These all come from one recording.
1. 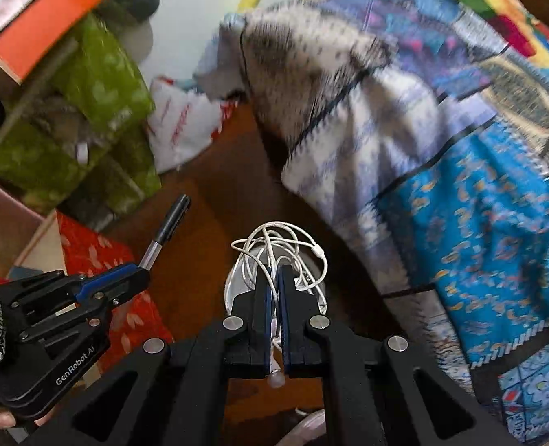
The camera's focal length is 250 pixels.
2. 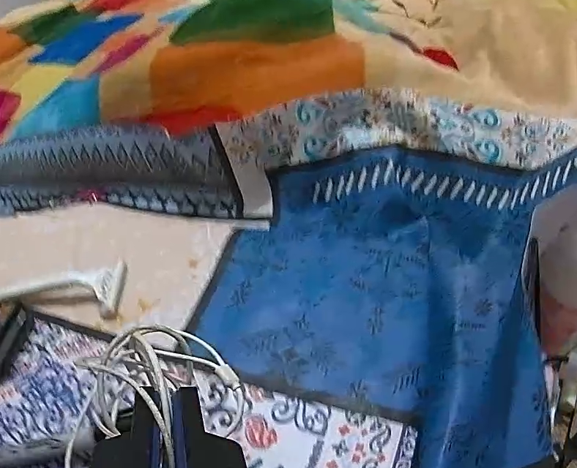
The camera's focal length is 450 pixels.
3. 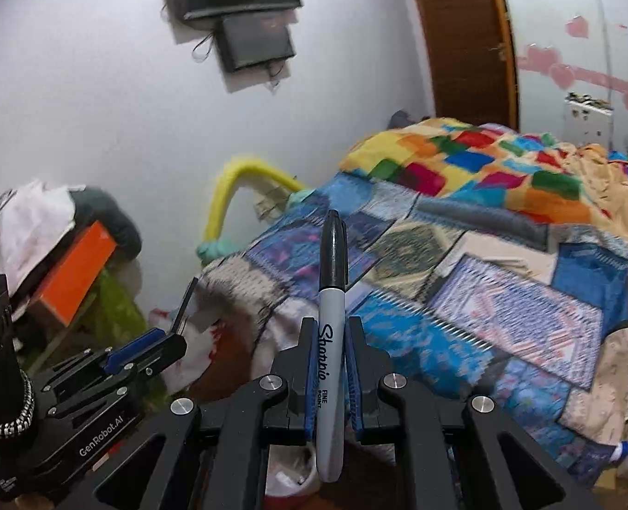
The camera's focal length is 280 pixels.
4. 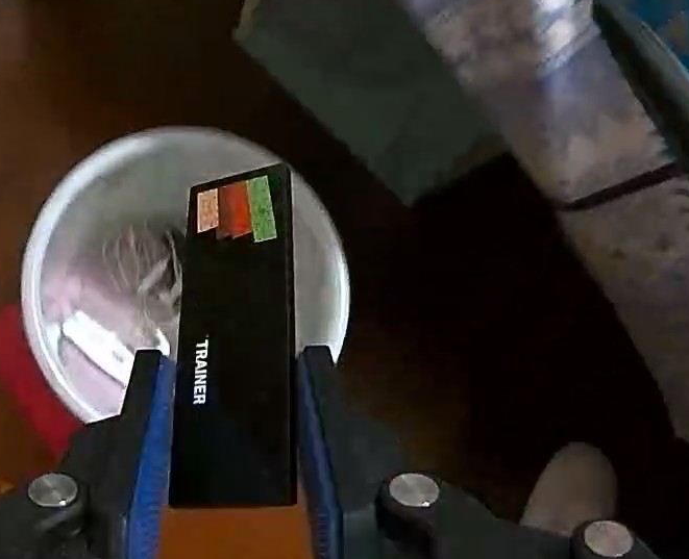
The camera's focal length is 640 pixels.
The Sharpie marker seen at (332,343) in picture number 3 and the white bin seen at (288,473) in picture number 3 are 0.780 metres apart.
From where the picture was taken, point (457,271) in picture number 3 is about 0.494 metres away.
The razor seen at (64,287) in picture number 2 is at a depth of 0.256 metres.
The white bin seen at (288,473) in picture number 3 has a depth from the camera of 0.631 metres.
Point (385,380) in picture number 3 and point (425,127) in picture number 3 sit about 1.227 metres from each other.
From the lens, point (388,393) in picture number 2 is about 0.202 metres away.
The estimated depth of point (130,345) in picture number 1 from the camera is 0.435 metres.
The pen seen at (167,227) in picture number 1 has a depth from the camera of 0.188 metres.
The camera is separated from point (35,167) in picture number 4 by 0.494 metres.
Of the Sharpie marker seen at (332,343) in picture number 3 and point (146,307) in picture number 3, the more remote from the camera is point (146,307) in picture number 3.
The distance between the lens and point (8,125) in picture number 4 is 0.487 metres.
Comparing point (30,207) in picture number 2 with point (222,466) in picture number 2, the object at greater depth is point (30,207) in picture number 2.
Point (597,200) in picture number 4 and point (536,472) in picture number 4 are 0.454 metres apart.
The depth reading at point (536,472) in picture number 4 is 0.668 metres.
